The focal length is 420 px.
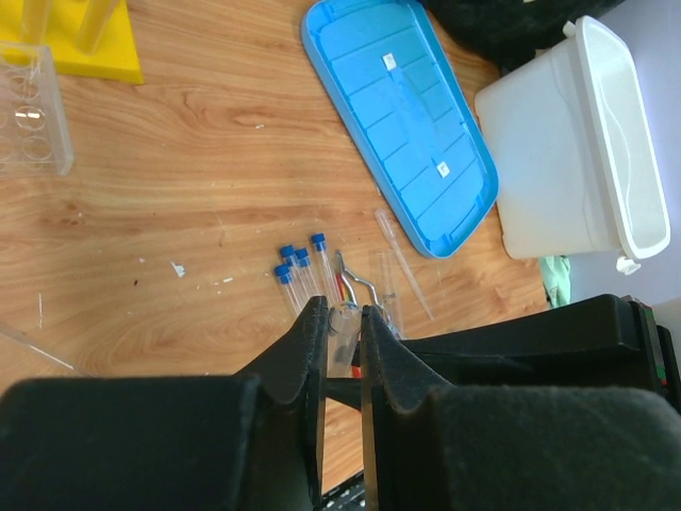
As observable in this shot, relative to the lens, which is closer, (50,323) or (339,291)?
(50,323)

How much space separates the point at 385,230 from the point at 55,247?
1.057 ft

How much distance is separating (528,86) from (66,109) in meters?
0.564

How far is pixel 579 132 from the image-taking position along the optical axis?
54.0 cm

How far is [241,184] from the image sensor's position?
1.234 feet

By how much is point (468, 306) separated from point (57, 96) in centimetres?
50.3

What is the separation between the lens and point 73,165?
11.48 inches

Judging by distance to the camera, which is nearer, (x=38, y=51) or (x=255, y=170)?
(x=38, y=51)

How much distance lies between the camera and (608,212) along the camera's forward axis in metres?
0.529

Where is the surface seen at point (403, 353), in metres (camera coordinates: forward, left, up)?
(0.096, -0.013, -0.022)

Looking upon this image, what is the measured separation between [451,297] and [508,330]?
1.291 ft

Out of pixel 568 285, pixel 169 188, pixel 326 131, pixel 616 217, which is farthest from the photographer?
pixel 568 285

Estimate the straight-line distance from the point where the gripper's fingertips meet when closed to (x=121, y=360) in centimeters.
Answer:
22.2

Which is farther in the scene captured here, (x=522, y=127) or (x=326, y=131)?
(x=522, y=127)

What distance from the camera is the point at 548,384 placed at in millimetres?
174

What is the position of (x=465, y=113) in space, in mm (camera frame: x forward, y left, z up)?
(619, -177, 218)

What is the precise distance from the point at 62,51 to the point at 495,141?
1.839 ft

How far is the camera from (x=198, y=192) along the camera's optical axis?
1.145 ft

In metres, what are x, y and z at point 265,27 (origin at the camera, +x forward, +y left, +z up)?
(0.419, 0.083, 0.236)

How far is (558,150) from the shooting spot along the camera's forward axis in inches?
22.35

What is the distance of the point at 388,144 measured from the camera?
506 millimetres

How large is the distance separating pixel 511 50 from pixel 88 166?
0.649 metres

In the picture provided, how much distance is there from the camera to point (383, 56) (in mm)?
521

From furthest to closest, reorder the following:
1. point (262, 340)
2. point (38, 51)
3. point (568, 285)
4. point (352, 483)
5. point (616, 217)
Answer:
point (568, 285) > point (616, 217) > point (352, 483) > point (262, 340) > point (38, 51)

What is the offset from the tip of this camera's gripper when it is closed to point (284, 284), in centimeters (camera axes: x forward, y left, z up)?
(24.1, 5.8, -0.5)

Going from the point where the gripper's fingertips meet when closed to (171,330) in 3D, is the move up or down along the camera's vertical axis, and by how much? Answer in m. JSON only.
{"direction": "down", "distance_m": 0.036}

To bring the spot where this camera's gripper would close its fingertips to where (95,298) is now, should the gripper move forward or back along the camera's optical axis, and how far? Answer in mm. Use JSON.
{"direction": "forward", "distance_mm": 139}
